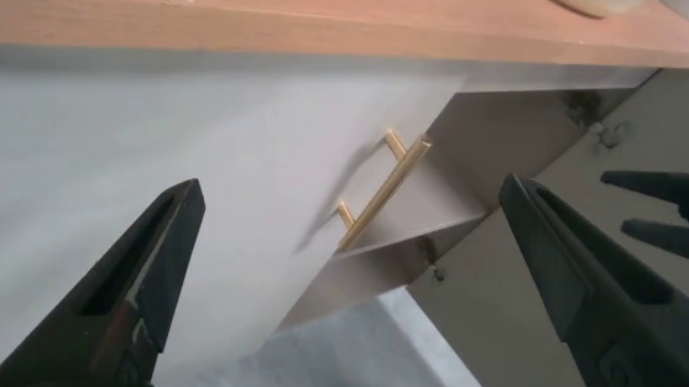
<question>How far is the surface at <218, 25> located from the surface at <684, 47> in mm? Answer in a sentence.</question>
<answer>Between the surface at <218, 25> and the surface at <684, 47>, the distance is 452 mm.</answer>
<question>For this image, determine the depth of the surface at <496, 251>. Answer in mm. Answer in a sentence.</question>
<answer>From the viewpoint of this photo, the surface at <496, 251> is 730 mm away.</answer>
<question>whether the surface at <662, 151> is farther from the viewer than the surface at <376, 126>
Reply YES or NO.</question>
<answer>YES.</answer>
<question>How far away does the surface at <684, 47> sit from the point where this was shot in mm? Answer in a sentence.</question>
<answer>The distance between the camera and the surface at <684, 47> comes out to 391 mm.</answer>
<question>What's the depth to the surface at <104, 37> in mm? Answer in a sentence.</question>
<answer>Looking through the camera, the surface at <104, 37> is about 106 mm away.</answer>
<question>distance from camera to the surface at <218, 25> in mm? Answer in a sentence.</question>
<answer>Relative to the camera, the surface at <218, 25> sits at a depth of 123 mm.</answer>
